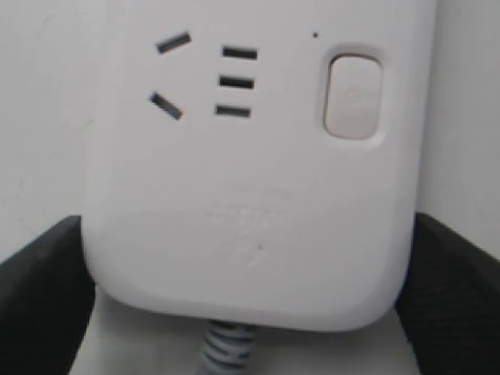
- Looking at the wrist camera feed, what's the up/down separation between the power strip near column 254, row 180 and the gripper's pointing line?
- 2.7 centimeters up
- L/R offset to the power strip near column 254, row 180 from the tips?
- 0.1 centimeters right
